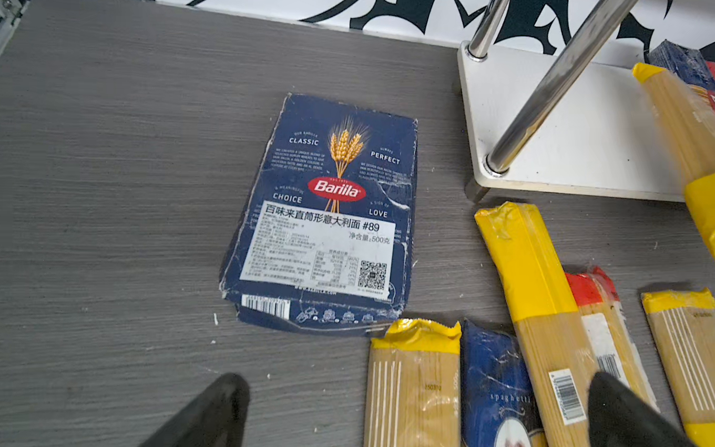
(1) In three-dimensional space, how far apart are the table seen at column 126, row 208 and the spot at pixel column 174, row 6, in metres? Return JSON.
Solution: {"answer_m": 0.270}
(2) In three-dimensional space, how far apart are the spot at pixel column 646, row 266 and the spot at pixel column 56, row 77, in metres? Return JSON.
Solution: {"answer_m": 0.720}
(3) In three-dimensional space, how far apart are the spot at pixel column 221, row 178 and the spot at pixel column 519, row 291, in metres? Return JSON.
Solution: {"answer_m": 0.329}
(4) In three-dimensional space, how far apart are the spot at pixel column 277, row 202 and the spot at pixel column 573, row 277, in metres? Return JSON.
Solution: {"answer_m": 0.323}
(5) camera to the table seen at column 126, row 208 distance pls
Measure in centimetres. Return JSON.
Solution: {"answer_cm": 37.8}
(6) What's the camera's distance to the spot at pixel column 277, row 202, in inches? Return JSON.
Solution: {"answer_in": 12.6}
